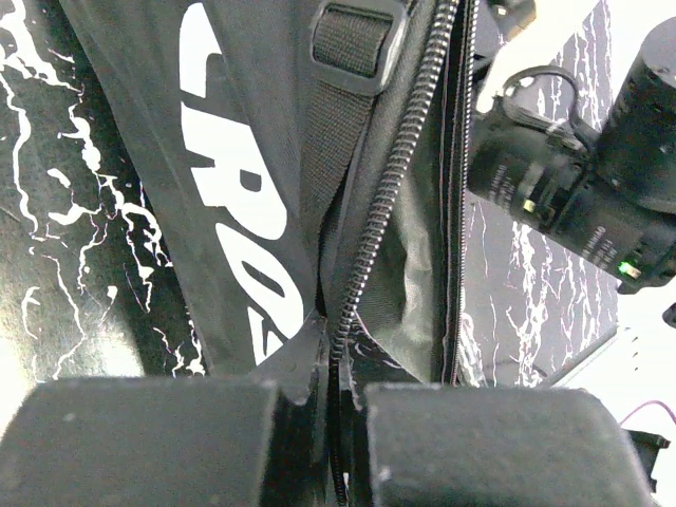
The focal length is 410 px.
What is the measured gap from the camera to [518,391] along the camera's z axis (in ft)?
0.11

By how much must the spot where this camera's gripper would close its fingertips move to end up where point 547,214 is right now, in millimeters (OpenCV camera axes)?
(116, -42, 75)

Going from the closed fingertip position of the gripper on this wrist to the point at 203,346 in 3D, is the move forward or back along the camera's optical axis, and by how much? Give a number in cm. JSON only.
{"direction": "forward", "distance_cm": 11.6}

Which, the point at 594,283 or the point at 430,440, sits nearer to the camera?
the point at 430,440

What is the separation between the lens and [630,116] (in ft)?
0.53

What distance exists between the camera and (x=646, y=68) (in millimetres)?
144

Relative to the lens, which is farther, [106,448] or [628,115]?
[628,115]

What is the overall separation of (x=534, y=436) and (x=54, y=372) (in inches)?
10.33

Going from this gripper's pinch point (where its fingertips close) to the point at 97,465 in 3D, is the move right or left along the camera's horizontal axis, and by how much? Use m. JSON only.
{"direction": "left", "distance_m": 0.016}

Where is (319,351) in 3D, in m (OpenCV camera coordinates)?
(-0.005, 0.022, 0.097)

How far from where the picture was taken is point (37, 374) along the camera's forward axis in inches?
8.63

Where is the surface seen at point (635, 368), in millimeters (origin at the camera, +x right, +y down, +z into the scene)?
(535, 201, 737)

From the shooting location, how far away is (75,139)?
22.2 centimetres

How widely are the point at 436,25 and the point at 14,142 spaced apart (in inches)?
8.75

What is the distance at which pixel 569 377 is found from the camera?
587 mm

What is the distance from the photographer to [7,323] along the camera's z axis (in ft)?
0.69

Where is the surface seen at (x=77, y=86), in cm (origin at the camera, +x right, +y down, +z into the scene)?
(-14.2, -9.3, 22.0)

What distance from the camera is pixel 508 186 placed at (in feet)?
0.76

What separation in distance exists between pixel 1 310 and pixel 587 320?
0.68 meters

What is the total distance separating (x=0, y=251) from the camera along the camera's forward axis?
0.21 m

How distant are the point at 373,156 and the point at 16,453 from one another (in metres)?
0.08

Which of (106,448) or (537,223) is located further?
(537,223)

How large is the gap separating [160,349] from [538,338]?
0.46 meters

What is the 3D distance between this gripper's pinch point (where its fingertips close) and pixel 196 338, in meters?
0.15

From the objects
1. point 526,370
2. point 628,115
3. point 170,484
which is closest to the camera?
point 170,484

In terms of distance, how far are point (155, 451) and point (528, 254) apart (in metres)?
0.53

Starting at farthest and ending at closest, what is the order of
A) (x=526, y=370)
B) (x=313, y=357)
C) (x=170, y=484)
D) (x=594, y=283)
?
(x=594, y=283)
(x=526, y=370)
(x=313, y=357)
(x=170, y=484)
